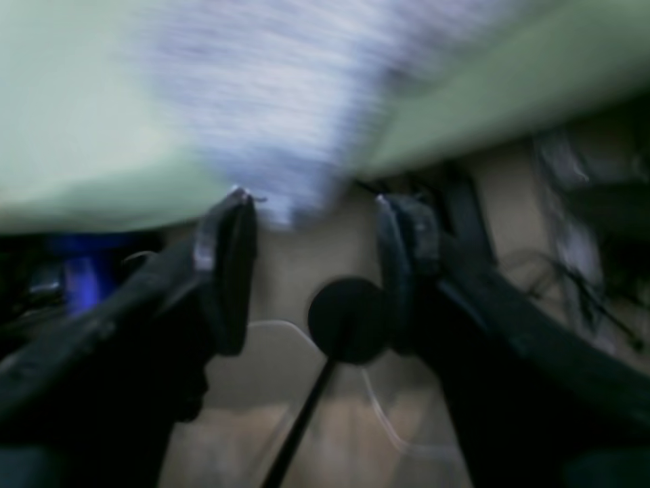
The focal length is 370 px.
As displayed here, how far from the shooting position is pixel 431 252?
0.078 metres

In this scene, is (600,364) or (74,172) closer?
(600,364)

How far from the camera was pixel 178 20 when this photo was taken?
6.03 inches

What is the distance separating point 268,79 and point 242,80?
1.2 cm

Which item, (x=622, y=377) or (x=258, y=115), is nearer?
(x=622, y=377)

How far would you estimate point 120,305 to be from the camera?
0.068 m

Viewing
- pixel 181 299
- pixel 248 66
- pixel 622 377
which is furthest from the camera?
pixel 248 66

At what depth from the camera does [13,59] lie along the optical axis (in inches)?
7.22

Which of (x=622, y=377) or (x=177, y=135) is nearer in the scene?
(x=622, y=377)

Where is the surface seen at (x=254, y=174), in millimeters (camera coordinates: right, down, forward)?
(-29, -29, 152)

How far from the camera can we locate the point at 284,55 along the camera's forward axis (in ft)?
0.468

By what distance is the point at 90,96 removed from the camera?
175mm

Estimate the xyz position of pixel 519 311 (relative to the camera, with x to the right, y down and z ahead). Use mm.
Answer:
(35, 12, 66)

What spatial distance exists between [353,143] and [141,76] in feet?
0.341

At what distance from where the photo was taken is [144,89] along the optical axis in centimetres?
16.5

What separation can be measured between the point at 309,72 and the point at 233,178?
5.3 cm

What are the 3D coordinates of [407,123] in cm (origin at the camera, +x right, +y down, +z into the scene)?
(3.1, -4.5, 13.6)

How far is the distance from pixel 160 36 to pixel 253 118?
0.189 ft

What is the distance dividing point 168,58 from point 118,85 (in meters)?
0.032

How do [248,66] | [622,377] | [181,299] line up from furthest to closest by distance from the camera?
[248,66]
[181,299]
[622,377]

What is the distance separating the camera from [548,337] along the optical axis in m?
0.061

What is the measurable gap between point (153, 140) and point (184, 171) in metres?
0.020

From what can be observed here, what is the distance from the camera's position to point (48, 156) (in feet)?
0.614
